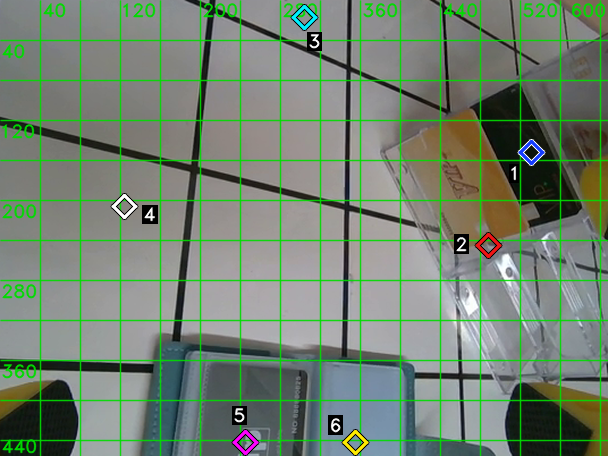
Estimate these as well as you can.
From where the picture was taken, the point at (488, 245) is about 31 centimeters away.
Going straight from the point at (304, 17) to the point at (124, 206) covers 18 centimeters.
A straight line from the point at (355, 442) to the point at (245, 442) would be 7 centimeters long.
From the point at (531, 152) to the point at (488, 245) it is 7 centimeters.
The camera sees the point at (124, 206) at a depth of 21 centimeters.
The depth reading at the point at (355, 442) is 24 centimeters.
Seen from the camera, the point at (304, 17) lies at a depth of 30 centimeters.
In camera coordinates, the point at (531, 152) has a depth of 28 centimeters.
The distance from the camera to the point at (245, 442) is 20 centimeters.
